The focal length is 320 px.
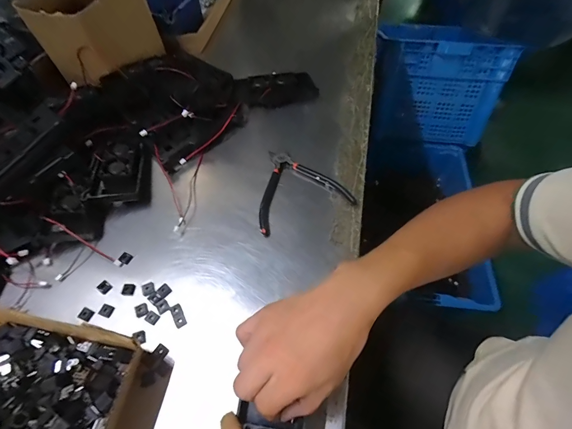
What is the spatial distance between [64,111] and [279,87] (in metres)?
0.336

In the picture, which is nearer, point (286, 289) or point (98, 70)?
point (286, 289)

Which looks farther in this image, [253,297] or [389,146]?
[389,146]

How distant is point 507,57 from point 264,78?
31.49 inches

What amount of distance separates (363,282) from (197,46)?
638 mm

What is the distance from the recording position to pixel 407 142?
1.191 meters

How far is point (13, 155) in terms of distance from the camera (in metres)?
0.428

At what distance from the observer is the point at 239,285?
37.9cm

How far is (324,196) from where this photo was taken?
44.8cm

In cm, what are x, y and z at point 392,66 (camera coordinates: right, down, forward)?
(35.1, -48.6, 105.0)

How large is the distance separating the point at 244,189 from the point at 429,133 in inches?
37.07

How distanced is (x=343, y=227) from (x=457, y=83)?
2.862 feet

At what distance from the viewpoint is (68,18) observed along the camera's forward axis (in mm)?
456

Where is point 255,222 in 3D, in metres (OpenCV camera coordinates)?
(-0.040, 0.010, 0.422)

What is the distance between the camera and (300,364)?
242 millimetres

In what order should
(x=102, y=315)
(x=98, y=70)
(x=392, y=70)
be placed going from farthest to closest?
(x=392, y=70) > (x=98, y=70) > (x=102, y=315)

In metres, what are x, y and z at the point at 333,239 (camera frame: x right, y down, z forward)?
(0.061, 0.031, 0.407)

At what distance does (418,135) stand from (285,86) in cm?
78.6

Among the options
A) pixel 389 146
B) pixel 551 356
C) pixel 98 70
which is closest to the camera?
pixel 551 356

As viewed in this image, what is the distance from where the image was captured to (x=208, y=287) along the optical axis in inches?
14.97

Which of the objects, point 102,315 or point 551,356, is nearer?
point 551,356

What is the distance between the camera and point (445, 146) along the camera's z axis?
1.160 metres

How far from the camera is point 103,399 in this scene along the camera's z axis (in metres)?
0.298
